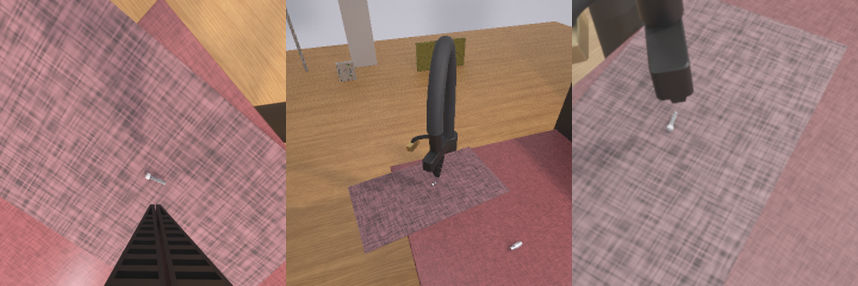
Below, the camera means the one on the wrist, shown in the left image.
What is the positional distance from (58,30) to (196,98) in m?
0.183

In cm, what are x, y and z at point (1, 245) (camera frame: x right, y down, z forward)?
(-21.8, 15.7, 20.1)

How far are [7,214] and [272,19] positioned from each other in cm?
139.9

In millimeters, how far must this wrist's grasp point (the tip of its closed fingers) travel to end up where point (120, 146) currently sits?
88

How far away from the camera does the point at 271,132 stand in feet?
0.561

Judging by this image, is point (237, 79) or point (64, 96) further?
point (237, 79)

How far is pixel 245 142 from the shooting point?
6.74 inches

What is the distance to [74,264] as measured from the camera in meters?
0.206

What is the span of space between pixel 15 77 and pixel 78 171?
0.139m

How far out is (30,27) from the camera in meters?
0.151

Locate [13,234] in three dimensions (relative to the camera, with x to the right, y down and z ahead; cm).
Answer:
(-19.7, 13.8, 19.8)

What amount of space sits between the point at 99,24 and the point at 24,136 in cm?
16.9

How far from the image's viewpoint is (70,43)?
15.4cm

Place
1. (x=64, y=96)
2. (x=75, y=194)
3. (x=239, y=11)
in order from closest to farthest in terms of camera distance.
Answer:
1. (x=64, y=96)
2. (x=75, y=194)
3. (x=239, y=11)

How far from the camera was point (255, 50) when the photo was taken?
0.795 m

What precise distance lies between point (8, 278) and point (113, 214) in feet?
0.689

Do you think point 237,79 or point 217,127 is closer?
point 217,127

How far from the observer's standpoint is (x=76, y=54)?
6.13 inches

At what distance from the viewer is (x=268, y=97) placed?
838 millimetres

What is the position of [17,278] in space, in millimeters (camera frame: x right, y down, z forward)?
(-203, 219, 211)

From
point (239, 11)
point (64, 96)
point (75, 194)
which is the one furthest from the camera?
point (239, 11)

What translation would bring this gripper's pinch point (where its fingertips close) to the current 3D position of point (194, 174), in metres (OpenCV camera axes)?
(0.059, -0.025, 0.050)

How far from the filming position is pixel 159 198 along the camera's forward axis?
7.27 inches

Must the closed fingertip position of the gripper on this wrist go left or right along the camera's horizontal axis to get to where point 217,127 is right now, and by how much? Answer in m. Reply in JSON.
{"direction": "right", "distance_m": 0.084}

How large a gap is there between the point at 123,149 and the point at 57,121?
0.301ft

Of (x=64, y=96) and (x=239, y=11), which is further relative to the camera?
(x=239, y=11)
